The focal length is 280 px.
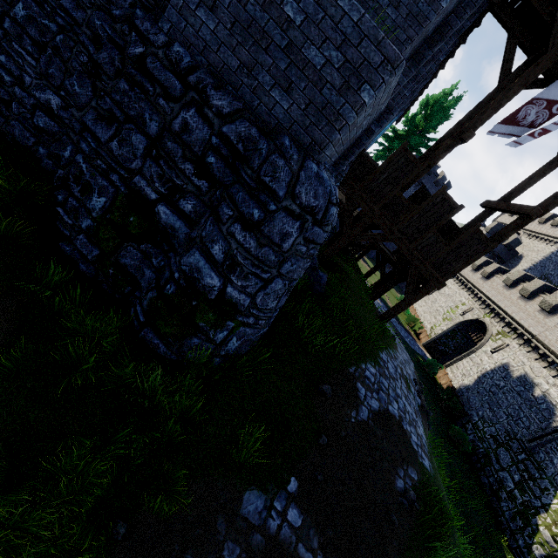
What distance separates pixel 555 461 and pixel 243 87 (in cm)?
2377

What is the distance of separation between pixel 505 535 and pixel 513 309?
1785 cm

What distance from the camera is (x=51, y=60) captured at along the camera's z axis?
5.04 m

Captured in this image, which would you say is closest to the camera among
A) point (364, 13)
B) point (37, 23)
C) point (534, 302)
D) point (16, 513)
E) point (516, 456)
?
point (16, 513)

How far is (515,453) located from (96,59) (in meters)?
26.4

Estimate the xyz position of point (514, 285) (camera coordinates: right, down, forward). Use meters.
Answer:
(23.44, 0.65, 27.73)

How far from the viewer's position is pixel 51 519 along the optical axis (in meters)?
3.11

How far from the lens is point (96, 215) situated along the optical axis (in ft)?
17.7

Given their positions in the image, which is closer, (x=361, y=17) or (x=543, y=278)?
(x=361, y=17)

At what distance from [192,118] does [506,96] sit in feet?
33.5

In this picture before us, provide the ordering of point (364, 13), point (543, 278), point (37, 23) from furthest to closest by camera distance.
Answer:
point (543, 278) → point (37, 23) → point (364, 13)

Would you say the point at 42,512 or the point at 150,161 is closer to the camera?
the point at 42,512

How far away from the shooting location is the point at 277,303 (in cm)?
568

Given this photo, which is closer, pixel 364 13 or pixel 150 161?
pixel 364 13

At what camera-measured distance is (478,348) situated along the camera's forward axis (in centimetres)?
2567

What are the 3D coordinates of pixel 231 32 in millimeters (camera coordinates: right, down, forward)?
(-773, -4007, 4539)

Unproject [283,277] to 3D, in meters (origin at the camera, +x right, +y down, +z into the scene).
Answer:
(0.09, -0.02, 5.30)

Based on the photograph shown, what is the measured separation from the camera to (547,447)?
16.5 meters

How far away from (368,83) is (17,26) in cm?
629

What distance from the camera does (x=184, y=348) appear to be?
5.14 m

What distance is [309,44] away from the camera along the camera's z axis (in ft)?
14.2

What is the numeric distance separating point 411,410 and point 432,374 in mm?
20178

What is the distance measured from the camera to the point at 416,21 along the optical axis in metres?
7.48
